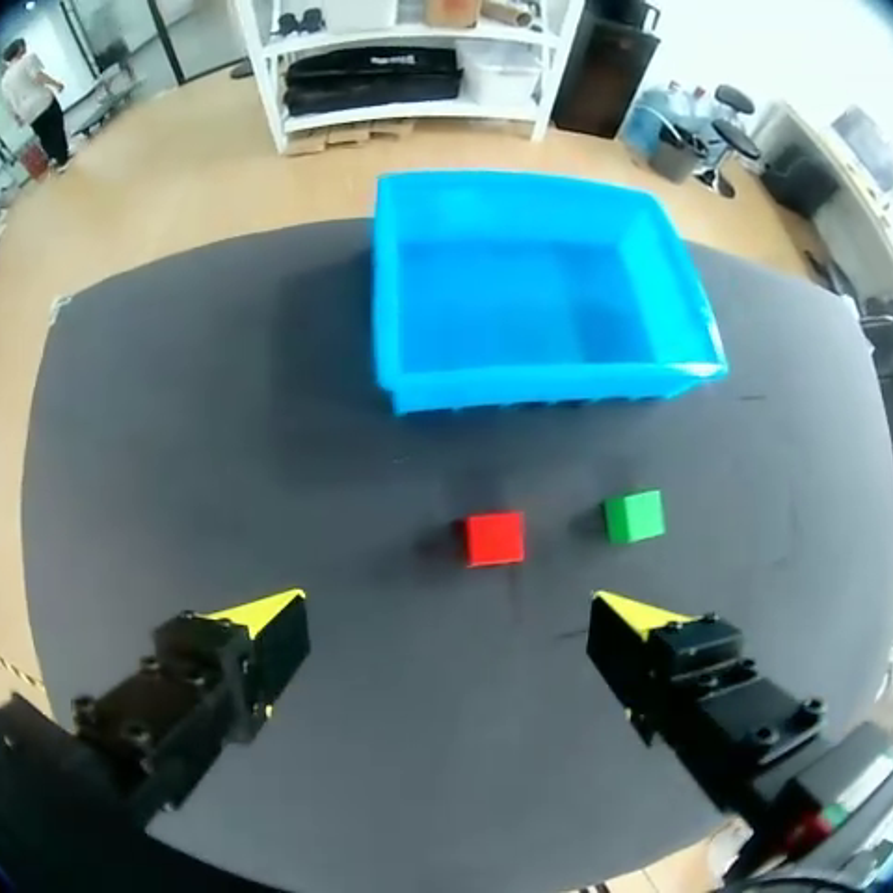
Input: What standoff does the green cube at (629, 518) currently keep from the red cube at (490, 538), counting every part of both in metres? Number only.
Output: 0.068
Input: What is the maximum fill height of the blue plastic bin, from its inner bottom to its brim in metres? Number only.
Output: 0.069
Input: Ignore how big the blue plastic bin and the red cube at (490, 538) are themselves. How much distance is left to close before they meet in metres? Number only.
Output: 0.064
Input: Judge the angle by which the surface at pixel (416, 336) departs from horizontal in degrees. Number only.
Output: 2
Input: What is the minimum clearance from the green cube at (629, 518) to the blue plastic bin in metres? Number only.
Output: 0.063
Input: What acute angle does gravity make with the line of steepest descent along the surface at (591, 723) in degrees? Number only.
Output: 90
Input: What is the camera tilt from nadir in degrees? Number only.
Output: 13
